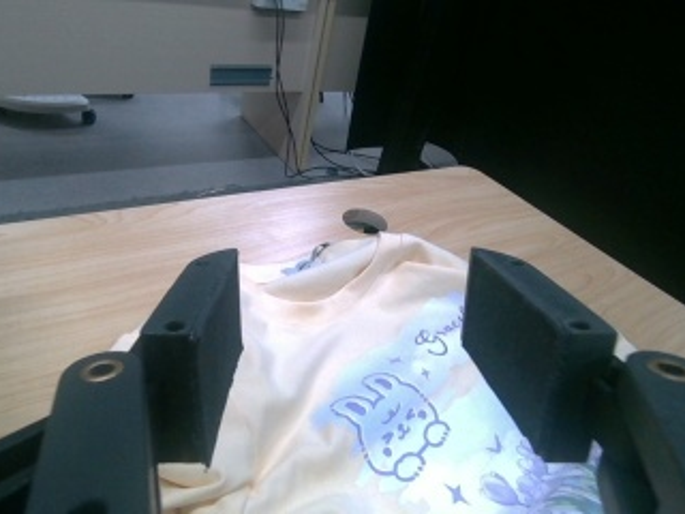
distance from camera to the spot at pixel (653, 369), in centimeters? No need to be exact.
It's roughly 7 cm from the lens.
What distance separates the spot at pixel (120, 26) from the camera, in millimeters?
About 1178 mm from the camera.
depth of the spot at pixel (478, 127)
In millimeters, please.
Roughly 1467 mm from the viewpoint.
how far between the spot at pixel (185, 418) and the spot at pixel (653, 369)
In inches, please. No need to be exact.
It comes to 3 in.
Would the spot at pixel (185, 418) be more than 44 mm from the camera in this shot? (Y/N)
Y.
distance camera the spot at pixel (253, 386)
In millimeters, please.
307 mm from the camera.
